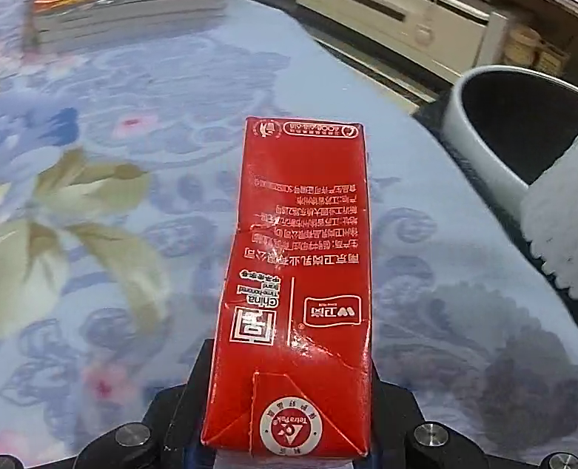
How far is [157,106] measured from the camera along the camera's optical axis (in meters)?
0.262

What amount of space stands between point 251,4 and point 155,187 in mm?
277

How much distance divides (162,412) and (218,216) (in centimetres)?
12.9

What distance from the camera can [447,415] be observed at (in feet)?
0.509

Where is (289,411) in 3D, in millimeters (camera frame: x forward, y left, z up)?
(78, 0, -32)

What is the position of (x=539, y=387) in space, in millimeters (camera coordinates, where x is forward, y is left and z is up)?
(163, -105, -63)

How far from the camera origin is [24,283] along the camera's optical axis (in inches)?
6.60

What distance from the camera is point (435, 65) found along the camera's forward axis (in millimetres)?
1253

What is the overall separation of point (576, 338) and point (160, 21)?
1.175 feet

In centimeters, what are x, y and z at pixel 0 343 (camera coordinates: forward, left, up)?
(14.9, 11.2, -4.3)

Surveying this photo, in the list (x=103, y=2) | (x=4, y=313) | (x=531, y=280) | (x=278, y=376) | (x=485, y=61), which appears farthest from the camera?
(x=485, y=61)

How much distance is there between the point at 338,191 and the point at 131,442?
0.070 meters

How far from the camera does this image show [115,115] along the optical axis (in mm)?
253

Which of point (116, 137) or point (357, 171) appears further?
point (116, 137)

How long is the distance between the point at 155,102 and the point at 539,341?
249 mm

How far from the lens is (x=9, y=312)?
0.158 metres

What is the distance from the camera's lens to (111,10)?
31.0 centimetres

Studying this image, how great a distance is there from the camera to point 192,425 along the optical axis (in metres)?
0.079

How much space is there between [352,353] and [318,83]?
240 mm

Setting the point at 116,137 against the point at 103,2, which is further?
the point at 103,2

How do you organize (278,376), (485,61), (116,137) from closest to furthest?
(278,376) → (116,137) → (485,61)

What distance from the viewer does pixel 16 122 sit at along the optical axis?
0.793 feet

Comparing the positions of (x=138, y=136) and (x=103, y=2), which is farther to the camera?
(x=103, y=2)
